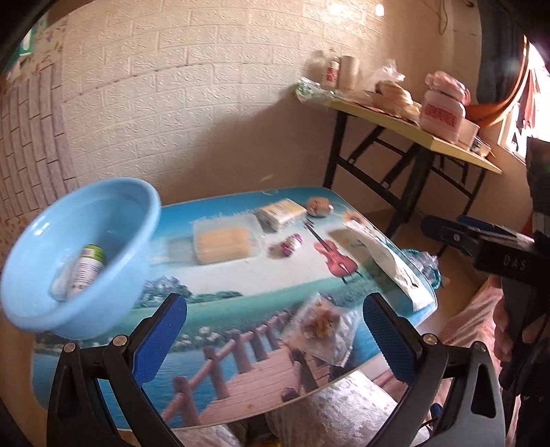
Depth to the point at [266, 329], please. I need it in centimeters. 20.0 cm.
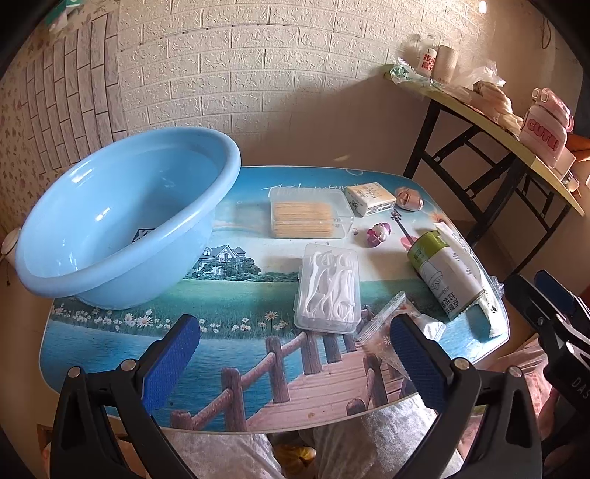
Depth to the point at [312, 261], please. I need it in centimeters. 20.5 cm.
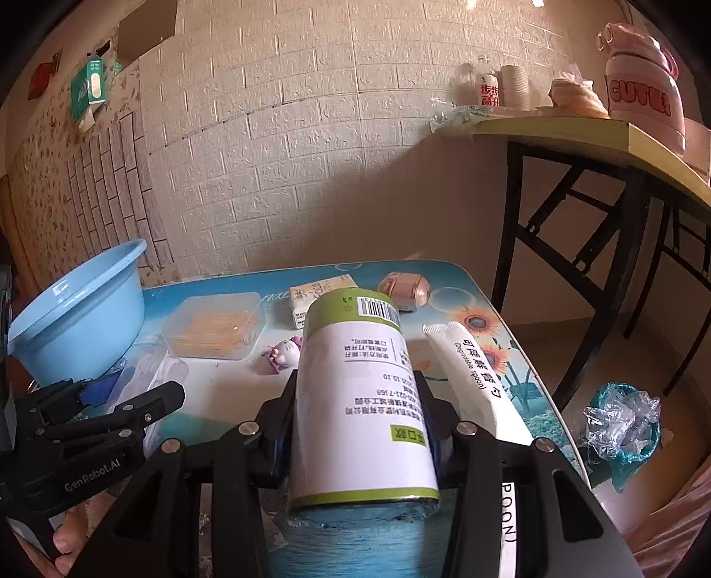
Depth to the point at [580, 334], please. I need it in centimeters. 89.3 cm.
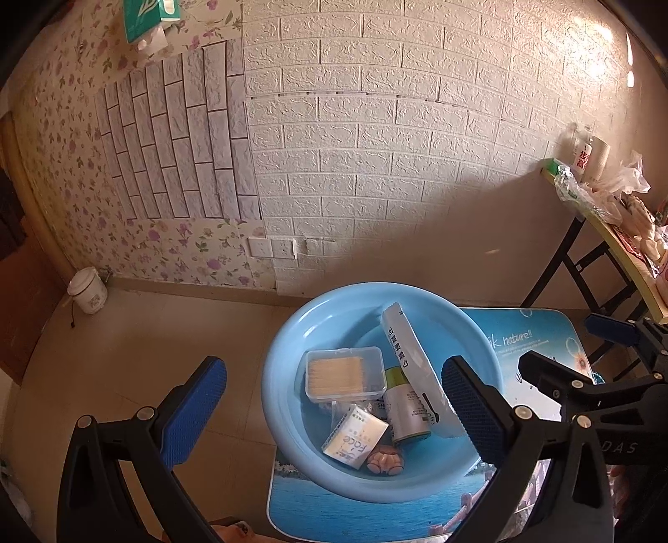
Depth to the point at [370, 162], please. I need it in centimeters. 64.6 cm.
